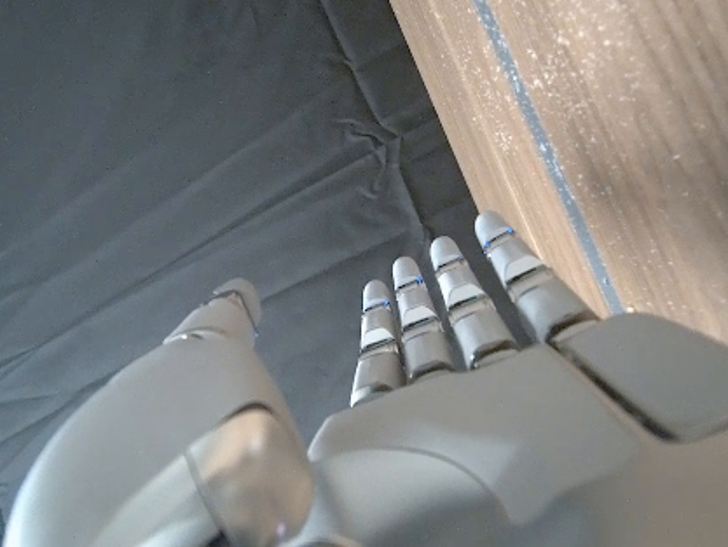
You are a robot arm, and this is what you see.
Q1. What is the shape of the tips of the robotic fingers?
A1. Rounded

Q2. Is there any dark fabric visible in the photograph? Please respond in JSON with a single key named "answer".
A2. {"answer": "yes"}

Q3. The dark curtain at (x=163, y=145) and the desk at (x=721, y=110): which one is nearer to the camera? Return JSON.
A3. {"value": "desk"}

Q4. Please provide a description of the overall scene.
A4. A silver-grey robotic hand with its fingers extended occupies the lower part of the view. Behind it hangs or lies a creased, dark grey cloth, while a brown wood-grain surface marked with a blue-grey stripe appears on the right. No objects are being held by the hand.

